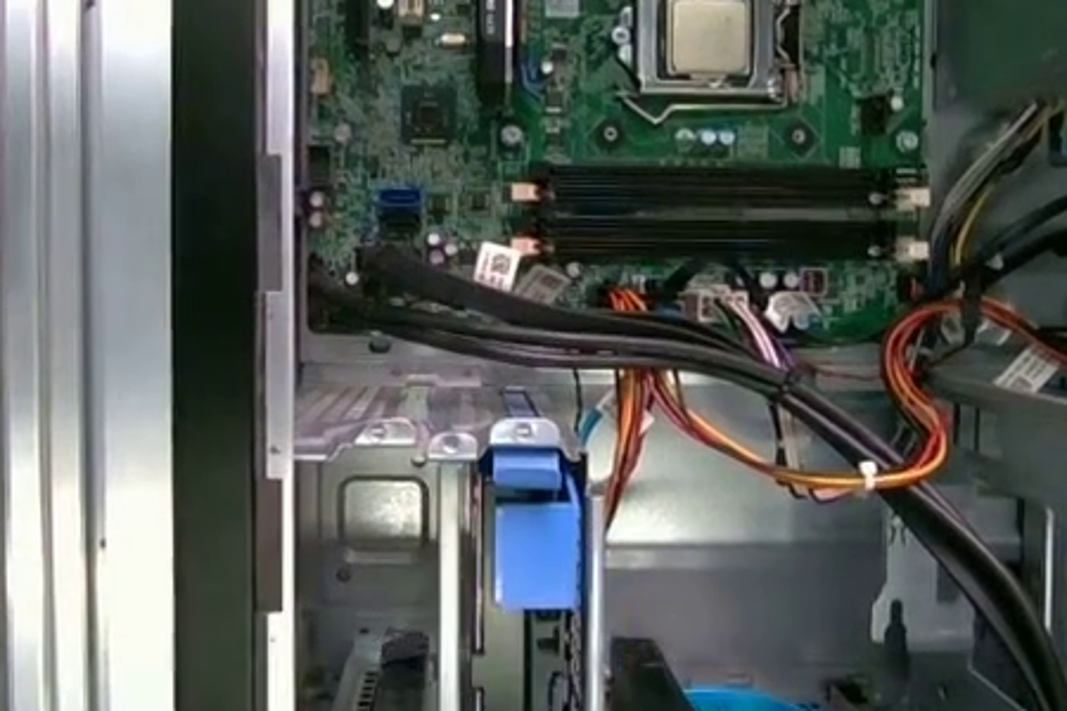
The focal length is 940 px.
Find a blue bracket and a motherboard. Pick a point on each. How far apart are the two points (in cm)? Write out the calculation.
Blue bracket: at (539, 505), depth ≈ 23.1 cm
Motherboard: at (617, 20), depth ≈ 36.5 cm
Gap across the image ≈ 16.5 cm
Depth gap = 36.5 - 23.1 = 13.4 cm
Straight-line distance = √(gap across the image² + depth gap²) = √(16.5² + 13.4²) = 21.3 cm
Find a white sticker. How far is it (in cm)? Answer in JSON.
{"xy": [496, 268], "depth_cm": 29.9}
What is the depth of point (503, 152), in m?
0.366
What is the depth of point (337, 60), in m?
0.364
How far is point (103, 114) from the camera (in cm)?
38.3
